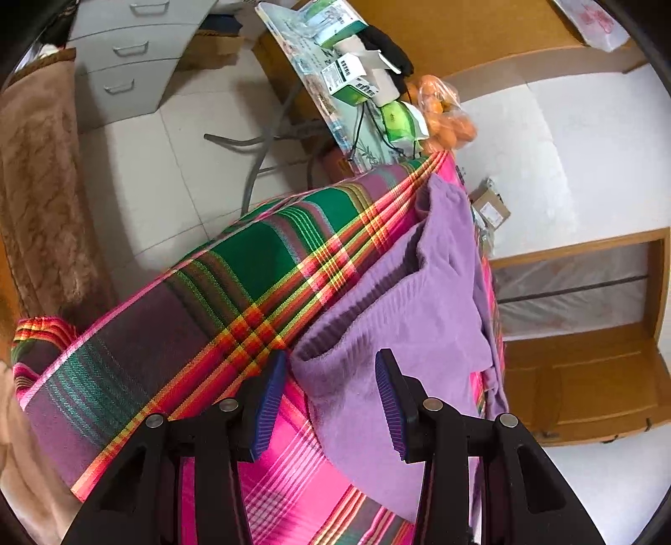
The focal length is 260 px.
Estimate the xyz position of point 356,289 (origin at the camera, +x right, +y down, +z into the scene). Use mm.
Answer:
(14, 1, 162)

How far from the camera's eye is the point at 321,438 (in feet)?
0.445

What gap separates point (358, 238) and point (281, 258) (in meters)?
0.074

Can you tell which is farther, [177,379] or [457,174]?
[457,174]

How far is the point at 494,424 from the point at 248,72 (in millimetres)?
1515

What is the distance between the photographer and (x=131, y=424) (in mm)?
70

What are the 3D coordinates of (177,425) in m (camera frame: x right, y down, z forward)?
(-0.053, 0.046, 0.067)

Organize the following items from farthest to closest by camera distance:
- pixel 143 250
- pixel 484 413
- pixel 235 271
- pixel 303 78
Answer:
pixel 143 250 > pixel 484 413 > pixel 303 78 > pixel 235 271

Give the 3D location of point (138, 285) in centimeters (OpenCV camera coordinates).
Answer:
(-56.5, -0.8, 59.4)

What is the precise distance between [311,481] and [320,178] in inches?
49.43

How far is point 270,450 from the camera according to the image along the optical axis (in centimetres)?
11.6

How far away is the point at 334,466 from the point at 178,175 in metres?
0.917

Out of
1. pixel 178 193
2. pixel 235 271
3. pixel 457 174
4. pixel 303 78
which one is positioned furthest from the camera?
pixel 178 193

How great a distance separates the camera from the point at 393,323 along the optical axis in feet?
0.563

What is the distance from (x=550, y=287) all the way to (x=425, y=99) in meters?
1.669

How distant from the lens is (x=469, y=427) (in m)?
0.069

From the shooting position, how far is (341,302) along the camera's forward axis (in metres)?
0.153

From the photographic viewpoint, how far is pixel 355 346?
14.5 cm

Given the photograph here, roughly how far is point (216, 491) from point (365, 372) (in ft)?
0.388

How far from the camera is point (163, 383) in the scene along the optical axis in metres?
0.085

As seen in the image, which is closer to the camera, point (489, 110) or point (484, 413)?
point (484, 413)

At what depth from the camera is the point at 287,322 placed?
0.448 ft
